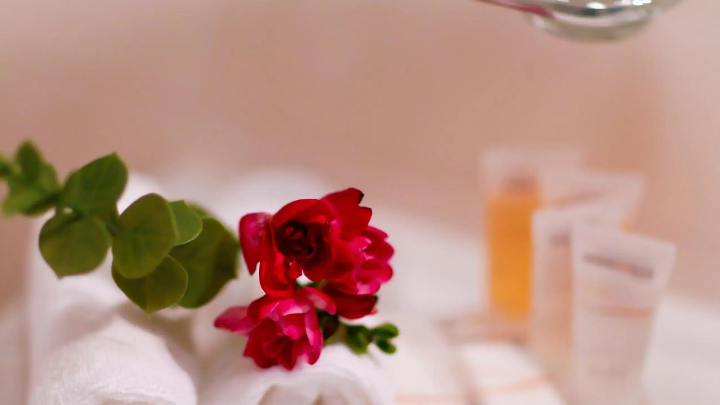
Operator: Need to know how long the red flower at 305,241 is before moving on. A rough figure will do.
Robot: 5 cm
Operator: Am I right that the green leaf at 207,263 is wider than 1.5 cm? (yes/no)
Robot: yes
